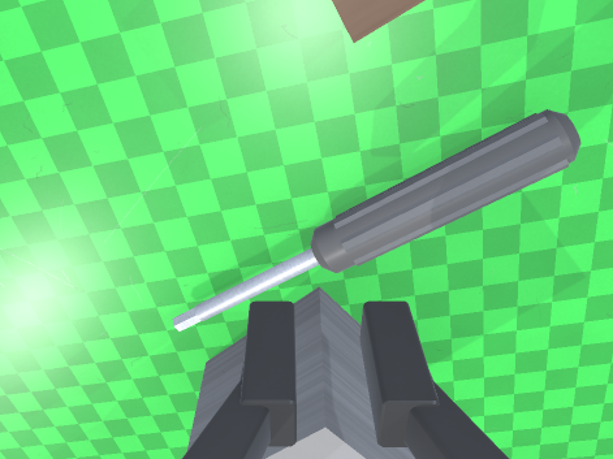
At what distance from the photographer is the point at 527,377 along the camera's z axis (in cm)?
19.9

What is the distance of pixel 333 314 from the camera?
172 mm

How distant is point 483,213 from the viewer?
0.161m

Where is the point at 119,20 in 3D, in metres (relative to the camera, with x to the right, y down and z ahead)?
(-0.048, -0.054, 0.130)

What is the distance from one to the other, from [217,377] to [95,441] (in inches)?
3.36

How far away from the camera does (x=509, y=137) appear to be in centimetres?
13.7

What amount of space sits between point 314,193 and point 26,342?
0.127 m

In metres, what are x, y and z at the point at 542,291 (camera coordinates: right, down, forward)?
(0.079, 0.021, 0.177)

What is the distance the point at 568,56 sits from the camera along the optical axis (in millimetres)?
137

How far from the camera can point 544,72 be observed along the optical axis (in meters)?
0.139

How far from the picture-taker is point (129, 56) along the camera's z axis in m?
0.135

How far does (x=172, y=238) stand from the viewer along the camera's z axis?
0.165 m

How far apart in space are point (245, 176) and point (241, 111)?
0.066 feet

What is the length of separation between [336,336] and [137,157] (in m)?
0.083

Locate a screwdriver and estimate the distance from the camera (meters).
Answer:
[419,204], 0.142 meters

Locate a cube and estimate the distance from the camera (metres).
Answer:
(329, 454), 0.133 metres
